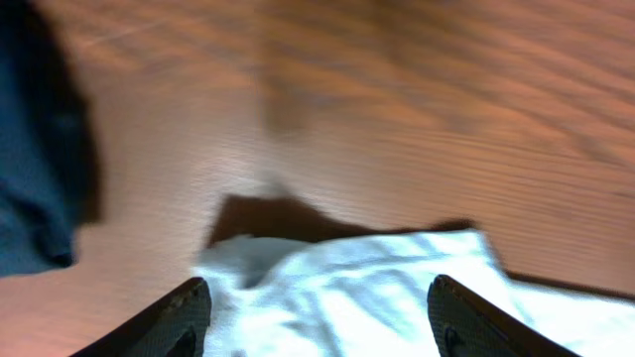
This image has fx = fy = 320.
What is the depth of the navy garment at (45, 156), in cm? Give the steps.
True span ≈ 11.8 cm
Edge pixels: (45, 23), (45, 270)
Span in pixels = 270 - 23 = 247 px
Distance = focal length * true span / span in pixels = 320 * 11.8 / 247 = 15.3 cm
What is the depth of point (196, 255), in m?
0.19
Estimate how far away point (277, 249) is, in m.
0.19
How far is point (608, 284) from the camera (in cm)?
21.6
